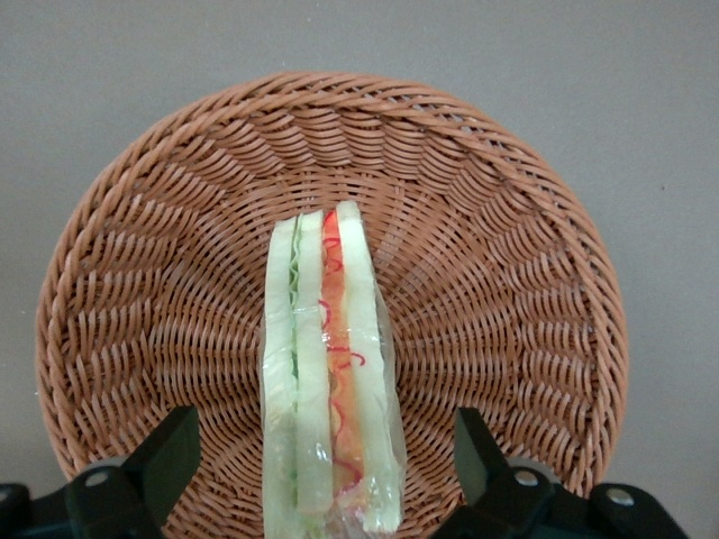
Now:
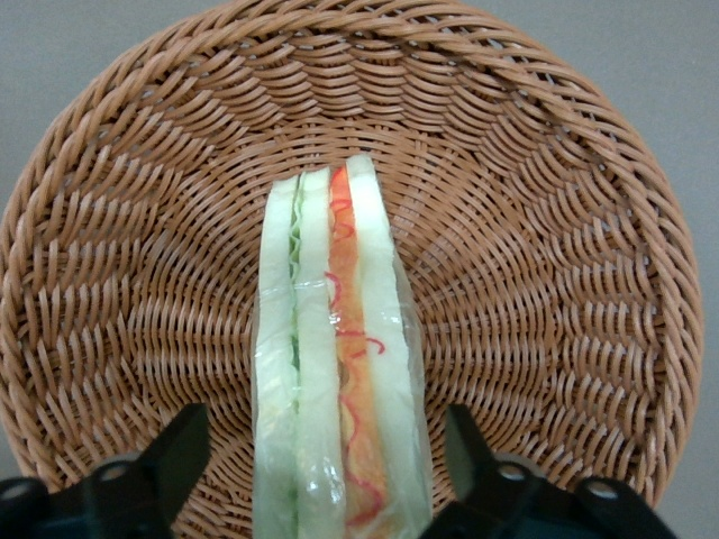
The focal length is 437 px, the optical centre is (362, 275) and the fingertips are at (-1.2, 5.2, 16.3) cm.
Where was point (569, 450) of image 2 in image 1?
[527, 448]
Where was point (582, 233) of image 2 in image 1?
[532, 264]
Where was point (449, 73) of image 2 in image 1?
[420, 137]
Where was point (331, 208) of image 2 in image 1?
[324, 245]
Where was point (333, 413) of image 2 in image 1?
[325, 411]
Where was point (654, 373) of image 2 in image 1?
[591, 381]
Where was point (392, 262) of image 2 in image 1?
[372, 291]
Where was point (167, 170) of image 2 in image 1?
[186, 210]
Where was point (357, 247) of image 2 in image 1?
[344, 279]
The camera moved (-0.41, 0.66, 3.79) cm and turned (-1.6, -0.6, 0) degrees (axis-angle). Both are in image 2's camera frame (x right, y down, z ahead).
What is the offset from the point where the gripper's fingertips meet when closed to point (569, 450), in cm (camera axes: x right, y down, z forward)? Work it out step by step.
Match in image 1: (527, 448)
Lens distortion: small
Corrected for the turn = (527, 448) rotated by (1.6, 0.6, 0) degrees = (530, 435)
Disparity in x = 530 - 569 = -39 px
Pixels from centre = 530 - 362 = 168 px
Depth = (focal length * move right - pixels from centre * move ahead) / disparity = (437 * (-0.41) - 168 * 3.79) / (-39) = (-179.17 - 636.72) / (-39) = -815.89 / (-39) = 20.9 cm
Right of the camera ~ 10.0 cm
Down from the camera ~ 8.5 cm
Offset = (right, down, depth) - fingertips = (10.0, 8.5, 20.9) - (-1.2, 5.2, 16.3) = (11.2, 3.3, 4.6) cm
Would closing now pinch that exact spot? no
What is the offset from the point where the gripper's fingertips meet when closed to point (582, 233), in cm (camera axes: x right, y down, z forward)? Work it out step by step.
Match in image 1: (532, 264)
Lens distortion: small
Corrected for the turn = (532, 264) rotated by (1.6, 0.6, 0) degrees = (537, 252)
Disparity in x = 537 - 582 = -45 px
Pixels from centre = 537 - 362 = 175 px
Depth = (focal length * move right - pixels from centre * move ahead) / disparity = (437 * (-0.41) - 175 * 3.79) / (-45) = (-179.17 - 663.25) / (-45) = -842.42 / (-45) = 18.7 cm
Right of the camera = (x - centre x) * depth / focal length = (582 - 362) * 18.7 / 437 = 9.4 cm
Down from the camera = (y - centre y) * depth / focal length = (233 - 275) * 18.7 / 437 = -1.8 cm
Offset = (right, down, depth) - fingertips = (9.4, -1.8, 18.7) - (-1.2, 5.2, 16.3) = (10.6, -7.0, 2.4) cm
Would closing now pinch that exact spot? no
